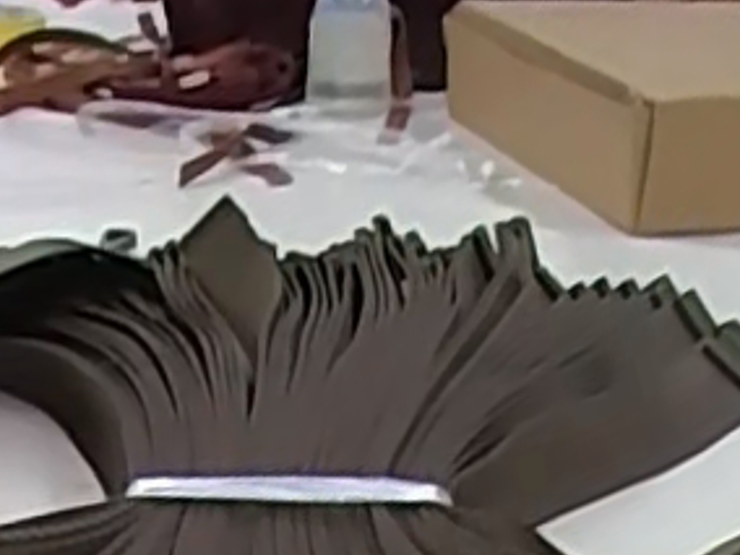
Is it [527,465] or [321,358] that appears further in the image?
[321,358]

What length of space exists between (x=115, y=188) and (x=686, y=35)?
1.467ft

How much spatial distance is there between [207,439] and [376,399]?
6.9cm

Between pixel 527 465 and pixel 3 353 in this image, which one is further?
pixel 3 353

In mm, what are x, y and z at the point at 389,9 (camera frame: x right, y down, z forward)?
(14, -199, 1091)

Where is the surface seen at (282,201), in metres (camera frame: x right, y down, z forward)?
(-0.055, -0.047, 0.923)

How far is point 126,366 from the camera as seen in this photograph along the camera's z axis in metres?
0.545

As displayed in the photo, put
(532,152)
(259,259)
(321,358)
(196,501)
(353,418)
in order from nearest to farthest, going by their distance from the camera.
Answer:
1. (196,501)
2. (353,418)
3. (321,358)
4. (259,259)
5. (532,152)

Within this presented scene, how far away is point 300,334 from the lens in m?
0.586

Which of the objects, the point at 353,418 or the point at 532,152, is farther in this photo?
the point at 532,152

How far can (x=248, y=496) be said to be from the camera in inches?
18.30

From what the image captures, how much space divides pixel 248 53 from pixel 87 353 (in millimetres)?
564

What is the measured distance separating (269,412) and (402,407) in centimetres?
5.0

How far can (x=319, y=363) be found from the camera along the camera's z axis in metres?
0.569

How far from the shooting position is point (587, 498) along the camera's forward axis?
0.542 metres

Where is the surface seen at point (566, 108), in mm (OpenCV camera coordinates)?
(145, -125, 1088)

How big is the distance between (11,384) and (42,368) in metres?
0.039

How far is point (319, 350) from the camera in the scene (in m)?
0.580

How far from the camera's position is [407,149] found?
95.3 cm

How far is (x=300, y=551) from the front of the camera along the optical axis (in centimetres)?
44.1

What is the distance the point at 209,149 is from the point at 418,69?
0.236 m

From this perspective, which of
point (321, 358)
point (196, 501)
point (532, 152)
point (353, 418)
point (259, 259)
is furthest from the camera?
point (532, 152)

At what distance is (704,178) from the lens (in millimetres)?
842
